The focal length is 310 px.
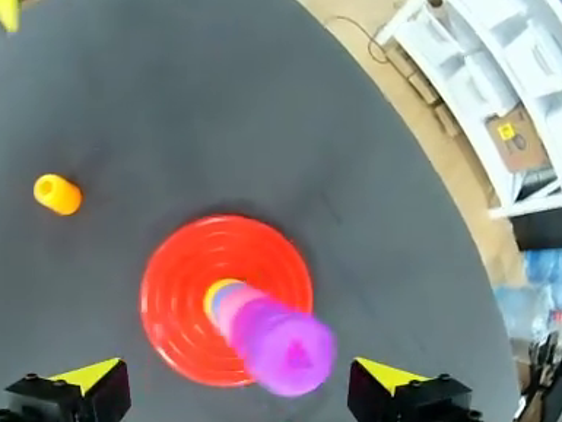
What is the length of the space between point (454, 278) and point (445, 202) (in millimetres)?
110

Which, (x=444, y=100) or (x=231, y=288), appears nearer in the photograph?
(x=231, y=288)

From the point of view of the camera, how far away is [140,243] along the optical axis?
0.29 m

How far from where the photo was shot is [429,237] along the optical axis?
1.273ft

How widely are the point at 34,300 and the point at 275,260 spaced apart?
0.862ft

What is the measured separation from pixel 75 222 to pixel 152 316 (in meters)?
0.13

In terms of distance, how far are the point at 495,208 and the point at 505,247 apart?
0.24 metres

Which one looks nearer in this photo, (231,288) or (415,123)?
(231,288)

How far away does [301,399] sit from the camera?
30.1 centimetres

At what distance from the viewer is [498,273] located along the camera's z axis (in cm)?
140.1

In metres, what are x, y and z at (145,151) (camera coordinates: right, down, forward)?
(-0.142, -0.068, 0.303)

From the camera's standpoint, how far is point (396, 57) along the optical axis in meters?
1.39

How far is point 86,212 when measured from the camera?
0.27m

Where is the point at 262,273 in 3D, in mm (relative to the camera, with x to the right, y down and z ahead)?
(-18, 60, 292)

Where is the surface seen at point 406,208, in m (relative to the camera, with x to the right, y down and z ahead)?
(0.165, -0.008, 0.384)

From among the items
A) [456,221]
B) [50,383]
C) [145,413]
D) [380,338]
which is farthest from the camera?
[456,221]

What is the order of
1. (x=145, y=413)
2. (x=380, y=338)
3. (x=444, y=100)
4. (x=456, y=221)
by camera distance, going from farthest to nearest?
1. (x=444, y=100)
2. (x=456, y=221)
3. (x=380, y=338)
4. (x=145, y=413)

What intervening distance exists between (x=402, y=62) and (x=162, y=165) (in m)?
1.50

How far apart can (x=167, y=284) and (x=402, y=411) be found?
245mm

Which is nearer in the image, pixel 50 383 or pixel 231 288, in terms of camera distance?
pixel 50 383

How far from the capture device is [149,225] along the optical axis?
0.955 ft

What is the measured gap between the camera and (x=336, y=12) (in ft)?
4.68

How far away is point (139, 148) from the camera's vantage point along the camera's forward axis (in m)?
0.30
